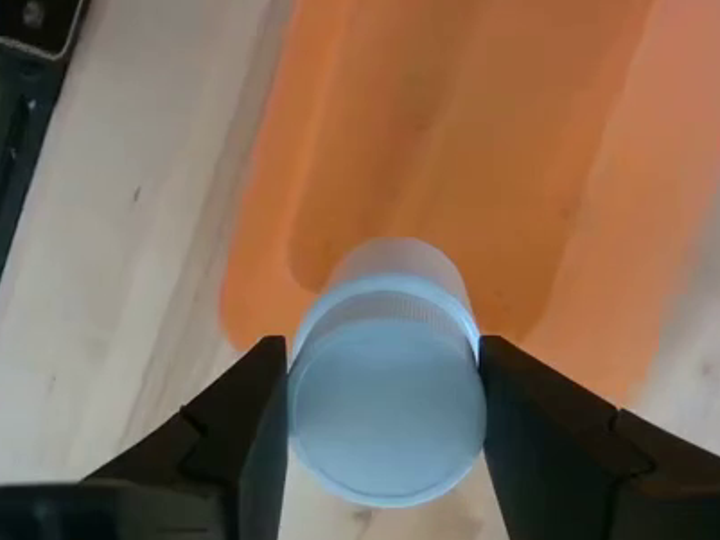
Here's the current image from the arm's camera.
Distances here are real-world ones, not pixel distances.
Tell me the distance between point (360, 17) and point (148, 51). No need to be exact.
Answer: About 9cm apart.
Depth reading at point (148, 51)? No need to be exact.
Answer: About 23cm from the camera.
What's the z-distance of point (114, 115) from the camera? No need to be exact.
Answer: Roughly 24cm.
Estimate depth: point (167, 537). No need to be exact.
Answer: That's 5cm.
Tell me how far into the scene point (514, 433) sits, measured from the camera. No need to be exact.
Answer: Roughly 9cm from the viewpoint.
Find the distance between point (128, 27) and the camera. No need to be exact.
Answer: Estimated at 23cm.
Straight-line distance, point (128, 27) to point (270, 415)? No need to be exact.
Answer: Somewhere around 20cm.
